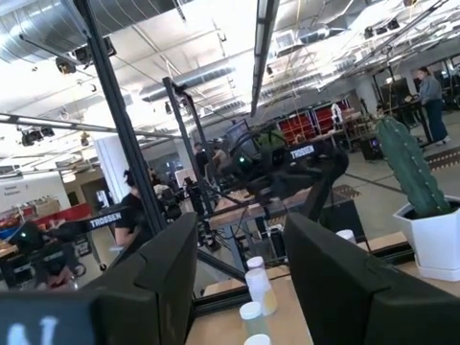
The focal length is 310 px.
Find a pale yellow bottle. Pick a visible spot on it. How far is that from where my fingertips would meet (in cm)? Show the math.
Where the fingertips would meet: at (243, 224), depth ≈ 10.9 cm
Pale yellow bottle: at (258, 282), depth ≈ 44.9 cm
Forward = object depth - fingertip depth = 44.9 - 10.9 = 34.0 cm
Right of the fingertips ≈ 5.5 cm
Down from the fingertips ≈ 14.2 cm
Distance = sqrt(forward^2 + right^2 + down^2) = sqrt(34.0^2 + 5.5^2 + 14.2^2) = 37.3 cm
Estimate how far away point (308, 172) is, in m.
0.662
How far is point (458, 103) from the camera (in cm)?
444.7
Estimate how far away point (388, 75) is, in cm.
460.6
